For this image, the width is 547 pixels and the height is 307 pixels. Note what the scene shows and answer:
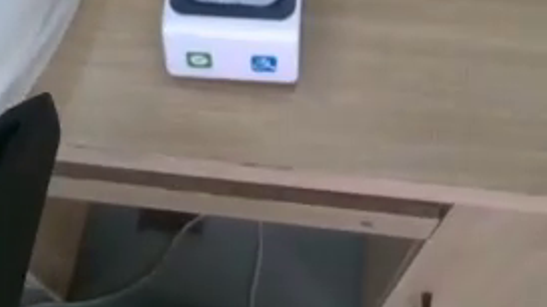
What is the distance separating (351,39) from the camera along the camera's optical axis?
50.4 centimetres

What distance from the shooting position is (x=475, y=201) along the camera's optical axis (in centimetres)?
46.4

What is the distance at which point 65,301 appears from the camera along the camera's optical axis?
1118 millimetres

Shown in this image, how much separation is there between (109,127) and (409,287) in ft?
1.407

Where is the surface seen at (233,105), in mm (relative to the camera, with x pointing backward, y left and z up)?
(-474, 29, 35)

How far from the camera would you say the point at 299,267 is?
1.152 metres

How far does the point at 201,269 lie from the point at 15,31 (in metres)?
0.764

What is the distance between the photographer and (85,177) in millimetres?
543

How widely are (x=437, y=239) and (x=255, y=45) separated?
0.267 meters

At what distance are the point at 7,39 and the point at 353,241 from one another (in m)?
0.847

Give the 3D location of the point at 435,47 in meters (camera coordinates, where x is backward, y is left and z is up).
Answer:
(-0.502, -0.124, 0.082)

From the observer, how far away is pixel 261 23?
43.7 cm

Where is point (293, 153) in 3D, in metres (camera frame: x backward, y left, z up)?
(-0.457, -0.014, 0.000)

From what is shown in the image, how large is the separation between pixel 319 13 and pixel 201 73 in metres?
0.112

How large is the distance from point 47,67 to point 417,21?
0.286 m

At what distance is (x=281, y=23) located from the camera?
1.437 feet

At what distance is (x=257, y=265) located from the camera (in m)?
1.152

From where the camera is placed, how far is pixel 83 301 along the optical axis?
1116mm
